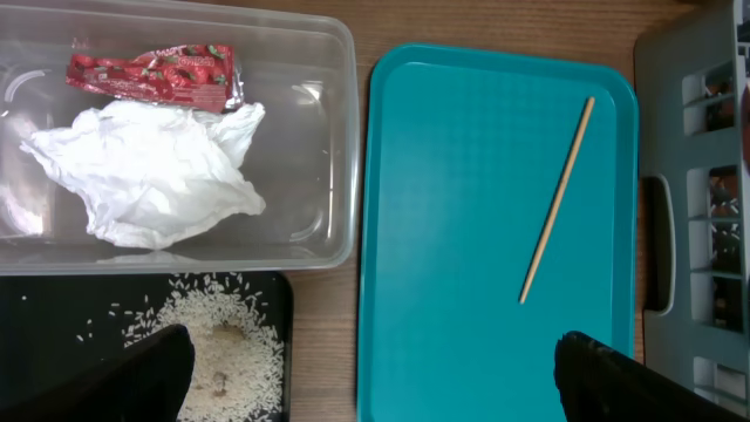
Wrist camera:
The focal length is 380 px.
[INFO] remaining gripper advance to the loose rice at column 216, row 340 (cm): 19.5
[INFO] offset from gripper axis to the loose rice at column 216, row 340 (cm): left: 14.9; down: 19.2
